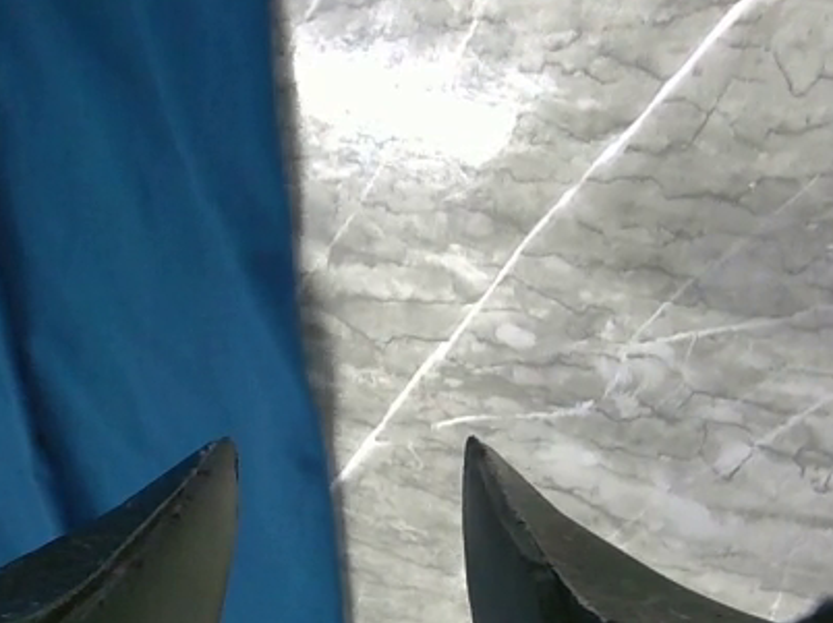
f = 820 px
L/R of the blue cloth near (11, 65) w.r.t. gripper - left
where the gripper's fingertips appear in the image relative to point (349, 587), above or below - above
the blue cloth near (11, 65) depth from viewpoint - 21.8 cm
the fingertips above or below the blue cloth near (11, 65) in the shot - below
